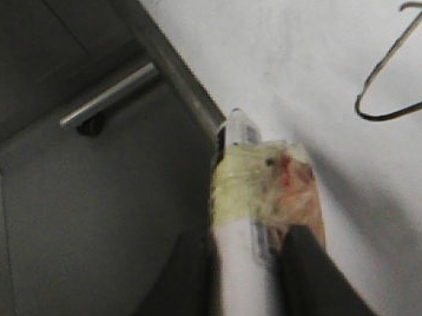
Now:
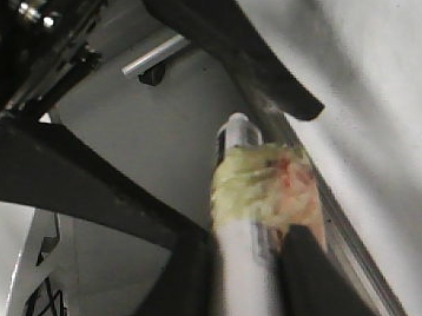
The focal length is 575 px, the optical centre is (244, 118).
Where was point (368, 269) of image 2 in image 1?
hidden
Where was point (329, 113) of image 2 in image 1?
[265, 102]
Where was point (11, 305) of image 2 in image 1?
out of view
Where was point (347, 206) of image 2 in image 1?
hidden
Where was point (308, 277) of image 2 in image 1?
on the gripper
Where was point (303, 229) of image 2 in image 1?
on the gripper
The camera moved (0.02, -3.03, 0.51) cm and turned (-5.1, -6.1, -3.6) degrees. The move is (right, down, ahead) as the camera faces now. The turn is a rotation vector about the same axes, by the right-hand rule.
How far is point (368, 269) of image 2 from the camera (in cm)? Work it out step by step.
Match in image 1: hidden, so can't triangulate
Depth by eye ≈ 27.3 cm
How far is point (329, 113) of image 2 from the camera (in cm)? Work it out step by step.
Match in image 1: (265, 102)
Lens distortion: small
Without the rotation = (265, 102) rotated by (5.1, 6.1, 3.6) degrees = (330, 53)
Shift in y = 53 - 113 = -60 px
Pixels from centre = 53 - 118 = -65 px
Depth = (focal length · move down - pixels from centre · move ahead) / shift = (575 · (-3.03) - (-65) · 0.51) / (-60) = (-1742.25 - (-33.15)) / (-60) = -1709.1 / (-60) = 28.5 cm
